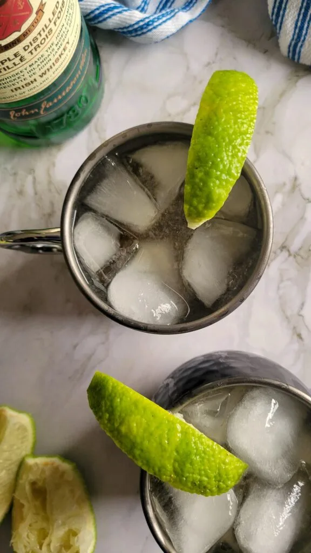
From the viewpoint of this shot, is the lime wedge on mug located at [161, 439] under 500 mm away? yep
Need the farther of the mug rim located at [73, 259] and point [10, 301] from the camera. point [10, 301]
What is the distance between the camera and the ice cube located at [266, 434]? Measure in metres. 0.293 m
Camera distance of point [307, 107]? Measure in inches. 14.0 in
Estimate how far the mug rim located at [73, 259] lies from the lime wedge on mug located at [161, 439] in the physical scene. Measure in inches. 3.0 in
